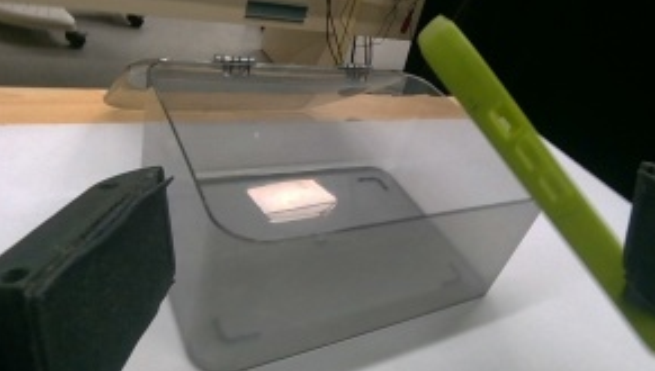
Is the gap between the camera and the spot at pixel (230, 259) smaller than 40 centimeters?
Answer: yes
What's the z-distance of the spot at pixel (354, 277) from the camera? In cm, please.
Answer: 25.7 centimeters
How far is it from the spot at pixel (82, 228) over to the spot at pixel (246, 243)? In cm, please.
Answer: 13.6 centimeters
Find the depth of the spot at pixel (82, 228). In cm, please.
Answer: 7.0 centimeters
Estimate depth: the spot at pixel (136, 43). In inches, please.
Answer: 77.0 inches
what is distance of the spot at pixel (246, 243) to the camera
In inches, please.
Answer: 8.1 inches
